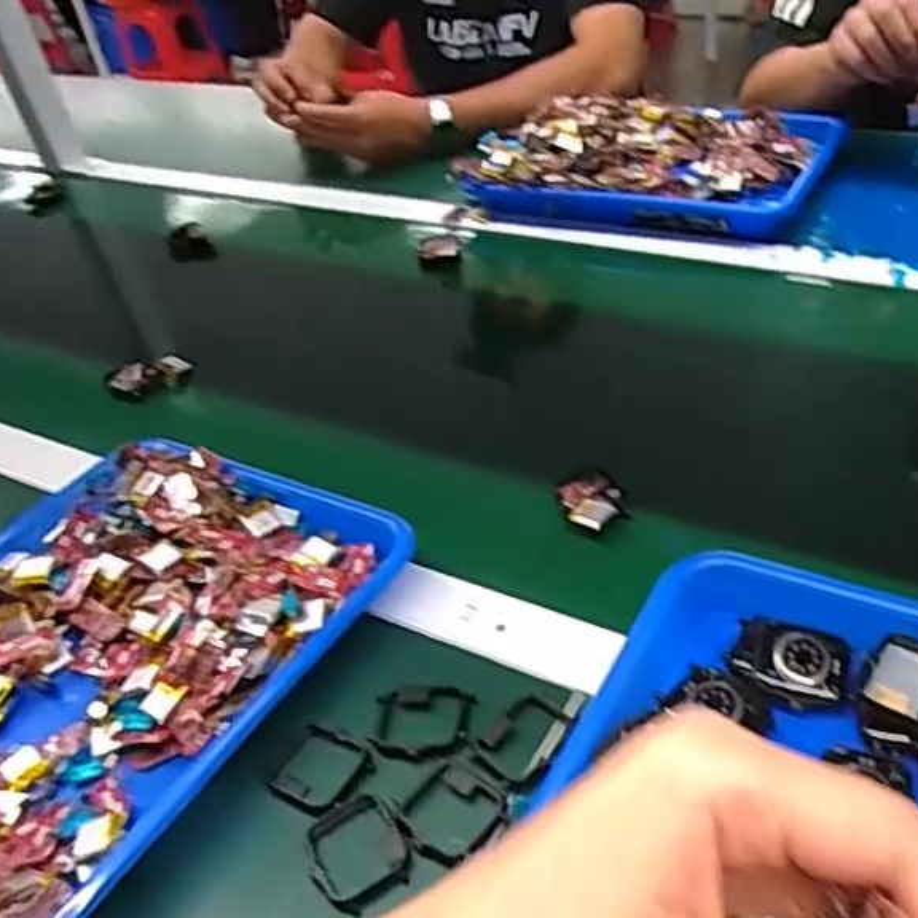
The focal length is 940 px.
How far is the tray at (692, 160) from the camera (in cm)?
90.8
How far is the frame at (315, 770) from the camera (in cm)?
43.0
